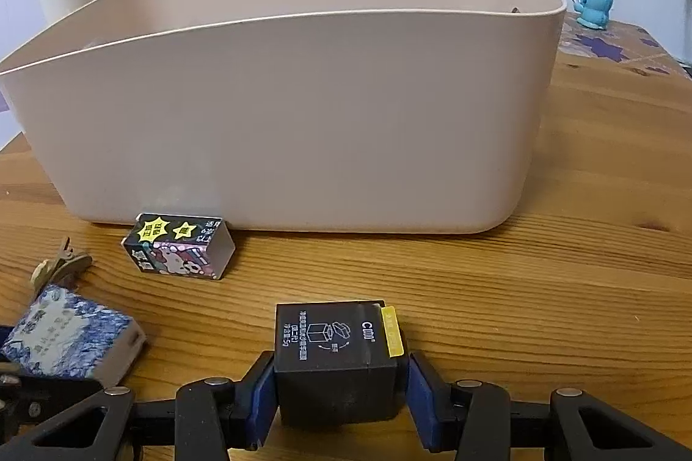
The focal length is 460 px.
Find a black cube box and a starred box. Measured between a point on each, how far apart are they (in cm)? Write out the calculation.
Black cube box: pixel (335, 369), depth ≈ 12.8 cm
Starred box: pixel (162, 245), depth ≈ 21.0 cm
Gap across the image ≈ 9.4 cm
Depth gap = 21.0 - 12.8 = 8.2 cm
Straight-line distance = √(gap across the image² + depth gap²) = √(9.4² + 8.2²) = 12.5 cm
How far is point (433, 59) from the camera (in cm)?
14.9
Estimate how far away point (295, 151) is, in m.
0.188
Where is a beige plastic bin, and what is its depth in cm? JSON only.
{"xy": [325, 88], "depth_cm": 16.2}
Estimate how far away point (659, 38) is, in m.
0.516
